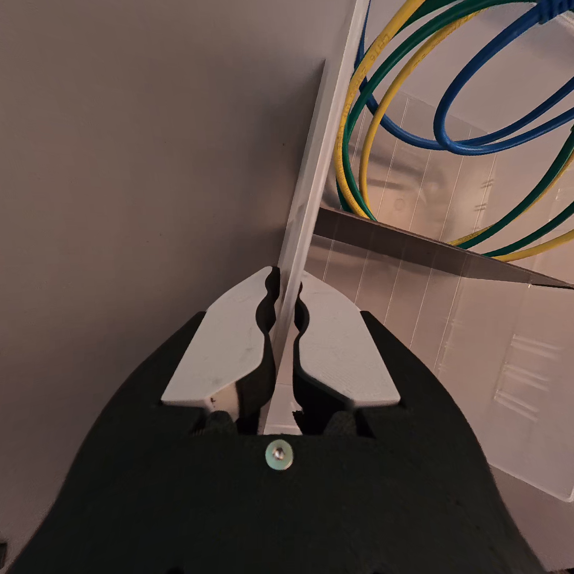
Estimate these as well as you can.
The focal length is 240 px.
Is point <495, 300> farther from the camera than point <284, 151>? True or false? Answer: True.
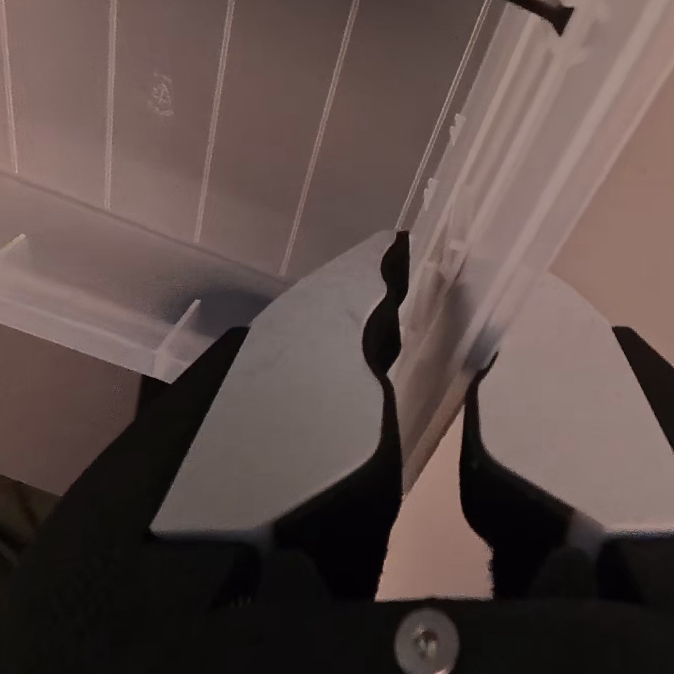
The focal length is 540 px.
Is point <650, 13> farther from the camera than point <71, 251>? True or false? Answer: False.
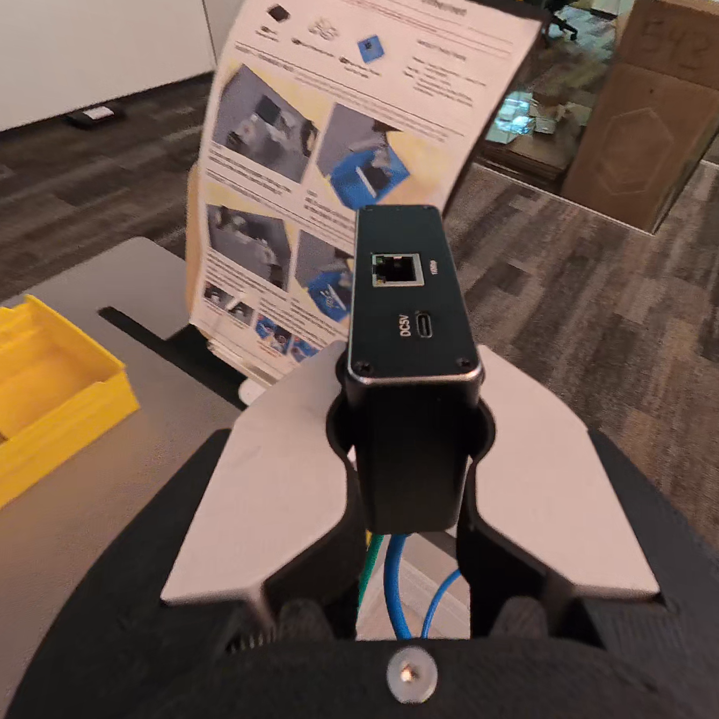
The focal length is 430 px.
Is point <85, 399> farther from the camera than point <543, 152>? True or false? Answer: False.
